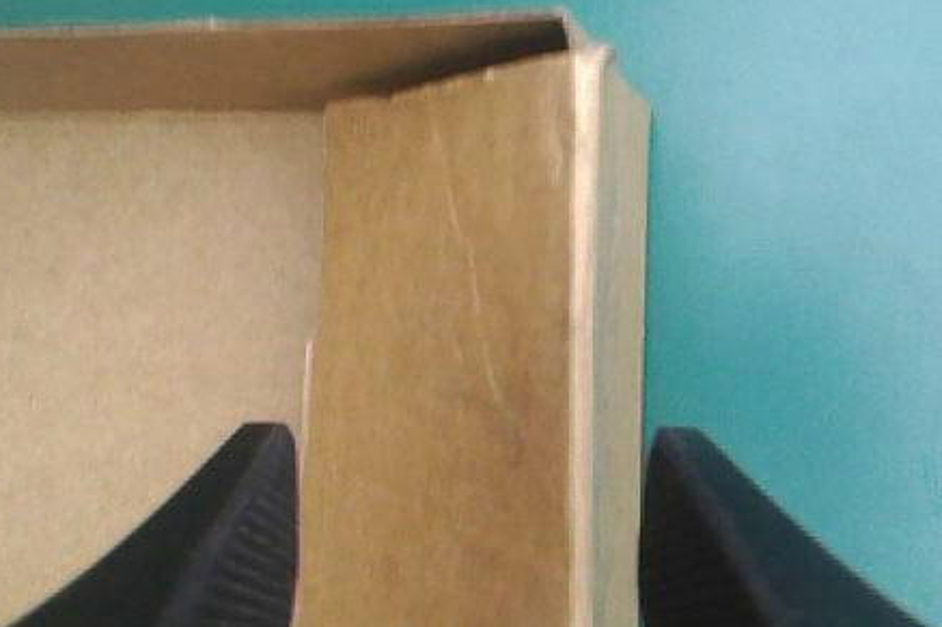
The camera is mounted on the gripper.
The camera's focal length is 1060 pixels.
The gap between the jaw tips and the box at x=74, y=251 is about 23.1 cm.
